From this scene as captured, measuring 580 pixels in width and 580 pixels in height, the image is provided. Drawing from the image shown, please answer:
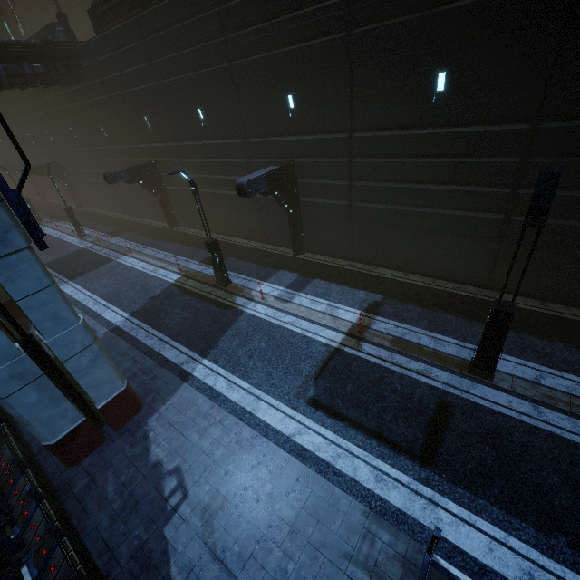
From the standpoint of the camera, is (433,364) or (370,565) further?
(433,364)

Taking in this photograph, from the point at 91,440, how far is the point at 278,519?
549 centimetres

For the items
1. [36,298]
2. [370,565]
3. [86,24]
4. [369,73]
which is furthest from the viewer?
[86,24]

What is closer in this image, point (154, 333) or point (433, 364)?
point (433, 364)

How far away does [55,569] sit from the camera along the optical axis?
5.64 m

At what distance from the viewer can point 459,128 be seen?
31.8 ft

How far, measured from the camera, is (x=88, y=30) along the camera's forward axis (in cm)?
3525

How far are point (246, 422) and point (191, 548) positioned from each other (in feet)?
9.41

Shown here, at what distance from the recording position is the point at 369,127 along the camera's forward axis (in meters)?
11.4

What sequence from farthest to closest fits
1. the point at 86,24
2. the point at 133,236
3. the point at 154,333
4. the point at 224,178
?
the point at 86,24
the point at 133,236
the point at 224,178
the point at 154,333

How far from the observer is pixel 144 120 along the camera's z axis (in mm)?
19250

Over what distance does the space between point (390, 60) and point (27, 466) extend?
16.0 meters

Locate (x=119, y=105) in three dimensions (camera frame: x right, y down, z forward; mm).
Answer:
(-11597, -12520, 19688)

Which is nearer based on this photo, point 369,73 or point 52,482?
point 52,482

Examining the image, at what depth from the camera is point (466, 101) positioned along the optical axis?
9.33 m

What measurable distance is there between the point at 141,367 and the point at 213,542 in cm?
643

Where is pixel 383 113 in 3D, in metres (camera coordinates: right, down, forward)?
(3.52, -6.61, 10.88)

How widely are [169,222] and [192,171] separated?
18.0 feet

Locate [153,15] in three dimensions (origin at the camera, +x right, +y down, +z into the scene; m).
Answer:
(-6.75, -13.57, 14.36)

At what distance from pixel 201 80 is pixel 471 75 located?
40.2 ft

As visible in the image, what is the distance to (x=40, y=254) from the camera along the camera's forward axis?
2197 cm

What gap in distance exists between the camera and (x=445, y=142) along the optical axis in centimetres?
1005

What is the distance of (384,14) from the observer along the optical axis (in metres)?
9.25
